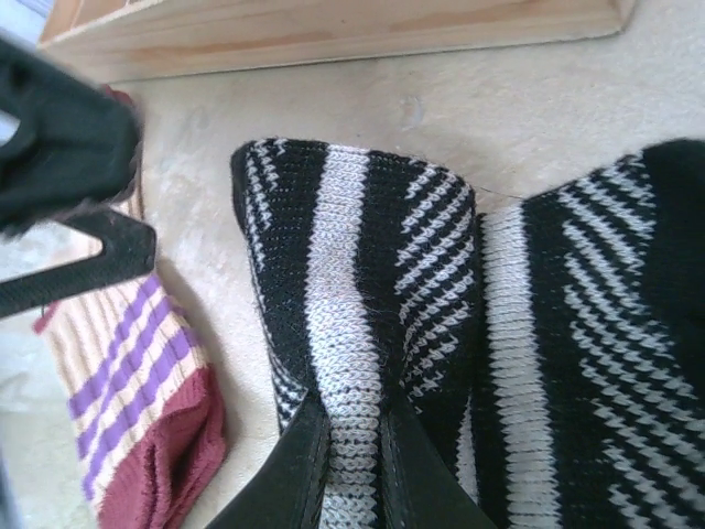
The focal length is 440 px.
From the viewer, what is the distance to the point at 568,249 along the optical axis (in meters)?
0.10

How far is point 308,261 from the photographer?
89mm

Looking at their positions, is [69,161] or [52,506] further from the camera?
[52,506]

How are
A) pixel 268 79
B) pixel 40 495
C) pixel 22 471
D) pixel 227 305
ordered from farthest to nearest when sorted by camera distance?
pixel 22 471, pixel 40 495, pixel 268 79, pixel 227 305

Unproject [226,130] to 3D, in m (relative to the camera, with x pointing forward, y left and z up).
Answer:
(0.224, 0.064, 0.068)

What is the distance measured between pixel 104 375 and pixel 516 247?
0.670 ft

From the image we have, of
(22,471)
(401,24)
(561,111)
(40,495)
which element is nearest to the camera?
(561,111)

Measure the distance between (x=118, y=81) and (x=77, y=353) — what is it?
240 mm

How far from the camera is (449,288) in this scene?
0.09 metres

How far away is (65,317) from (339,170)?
225 mm

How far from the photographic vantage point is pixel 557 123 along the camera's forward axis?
114 mm

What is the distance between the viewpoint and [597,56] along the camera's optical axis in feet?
0.37

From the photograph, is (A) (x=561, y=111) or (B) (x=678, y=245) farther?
(A) (x=561, y=111)

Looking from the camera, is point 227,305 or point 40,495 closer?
point 227,305

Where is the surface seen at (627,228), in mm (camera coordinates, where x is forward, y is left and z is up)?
(90, -58, 7)

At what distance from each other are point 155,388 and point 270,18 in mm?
155

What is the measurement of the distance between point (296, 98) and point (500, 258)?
12.8 centimetres

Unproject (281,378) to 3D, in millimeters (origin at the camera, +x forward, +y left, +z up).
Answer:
(87, 14, -23)

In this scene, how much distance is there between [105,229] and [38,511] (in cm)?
20.9

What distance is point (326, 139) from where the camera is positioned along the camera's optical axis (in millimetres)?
172

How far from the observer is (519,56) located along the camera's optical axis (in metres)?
0.13

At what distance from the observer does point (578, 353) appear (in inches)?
3.44

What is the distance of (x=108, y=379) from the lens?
20.5 centimetres
